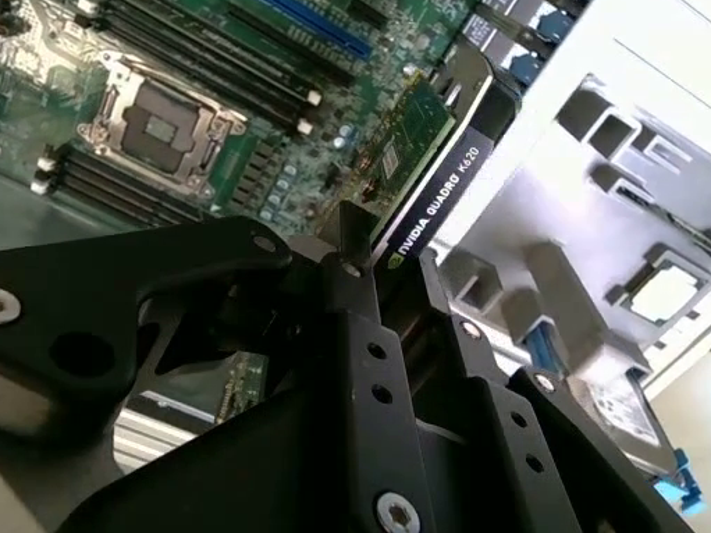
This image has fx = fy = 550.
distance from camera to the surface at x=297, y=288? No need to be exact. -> 4 inches
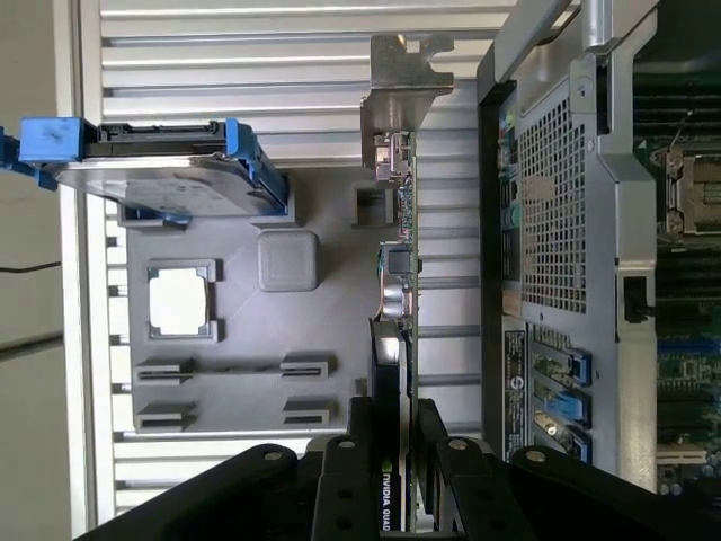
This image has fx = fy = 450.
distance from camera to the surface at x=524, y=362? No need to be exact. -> 13 inches
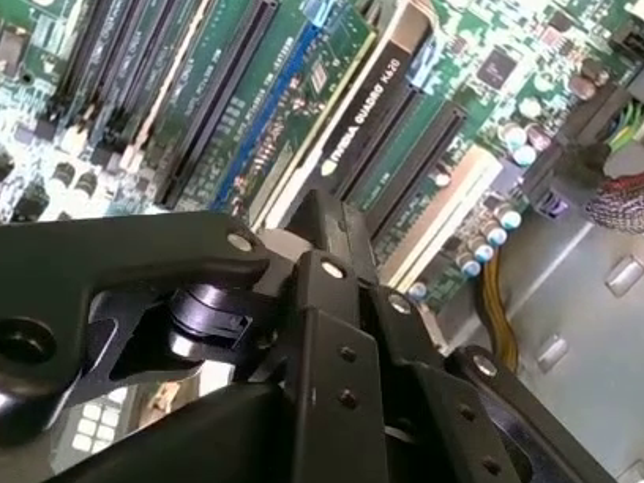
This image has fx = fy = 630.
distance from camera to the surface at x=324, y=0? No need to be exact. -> 8 inches
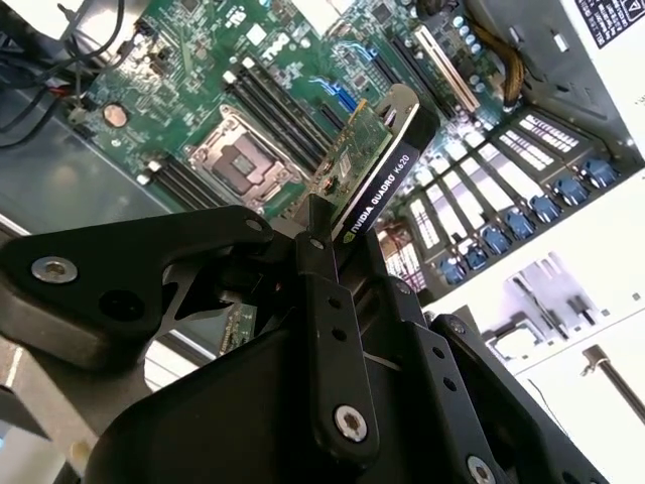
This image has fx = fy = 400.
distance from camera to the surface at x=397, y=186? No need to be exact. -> 5 inches
